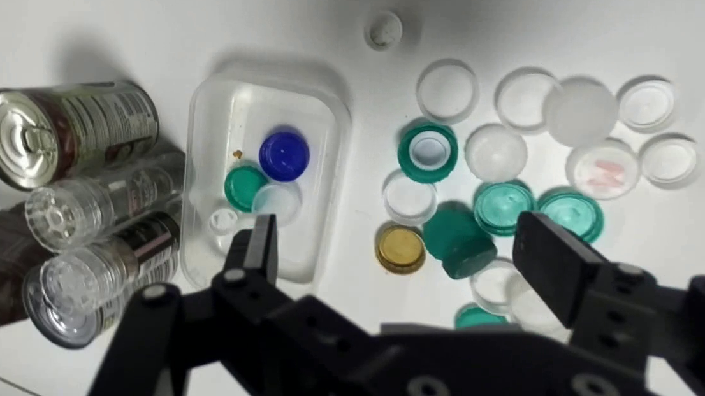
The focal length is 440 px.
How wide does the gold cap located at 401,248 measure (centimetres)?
4.0 centimetres.
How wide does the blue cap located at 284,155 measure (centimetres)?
4.3 centimetres.
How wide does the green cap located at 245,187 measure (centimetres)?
2.8 centimetres.
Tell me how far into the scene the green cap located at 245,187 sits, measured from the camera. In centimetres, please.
36.5 centimetres.
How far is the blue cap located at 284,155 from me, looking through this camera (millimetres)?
348 millimetres.
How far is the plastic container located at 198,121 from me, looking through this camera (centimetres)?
37.5 centimetres.
